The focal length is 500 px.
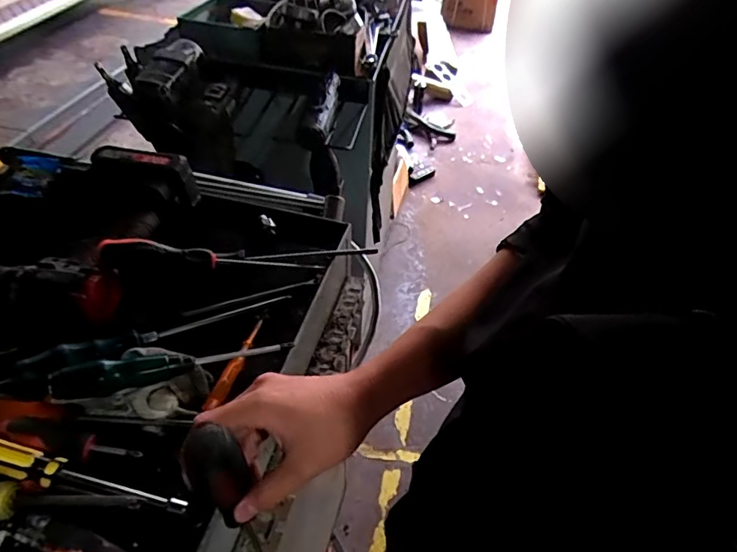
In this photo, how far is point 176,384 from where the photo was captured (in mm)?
479

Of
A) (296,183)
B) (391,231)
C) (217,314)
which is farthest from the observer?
(391,231)

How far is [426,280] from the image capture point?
6.723 feet

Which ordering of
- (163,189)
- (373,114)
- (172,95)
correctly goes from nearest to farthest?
1. (163,189)
2. (172,95)
3. (373,114)

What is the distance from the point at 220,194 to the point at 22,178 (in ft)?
0.838

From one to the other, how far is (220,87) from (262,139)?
146 mm

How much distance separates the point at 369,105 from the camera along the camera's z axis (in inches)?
39.74

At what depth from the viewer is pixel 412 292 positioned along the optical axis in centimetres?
200.8

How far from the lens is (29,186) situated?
700 millimetres

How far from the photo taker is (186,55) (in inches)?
37.19

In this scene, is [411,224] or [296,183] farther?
[411,224]

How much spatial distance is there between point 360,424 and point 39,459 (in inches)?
9.77

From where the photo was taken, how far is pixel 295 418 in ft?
1.166

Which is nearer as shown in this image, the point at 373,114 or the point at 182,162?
the point at 182,162

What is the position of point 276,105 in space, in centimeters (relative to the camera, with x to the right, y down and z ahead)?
(-17.6, -33.8, 101.9)

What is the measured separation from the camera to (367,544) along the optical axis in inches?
51.32

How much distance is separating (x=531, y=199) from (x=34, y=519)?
2.518m

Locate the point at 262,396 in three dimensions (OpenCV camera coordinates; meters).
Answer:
(-0.073, 0.085, 0.360)

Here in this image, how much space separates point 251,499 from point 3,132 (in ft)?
8.522

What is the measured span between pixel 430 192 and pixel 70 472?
223.2 centimetres

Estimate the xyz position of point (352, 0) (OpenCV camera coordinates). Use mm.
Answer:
(-27, -584, 1075)

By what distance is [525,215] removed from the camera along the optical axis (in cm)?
250.0

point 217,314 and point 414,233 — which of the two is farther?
point 414,233
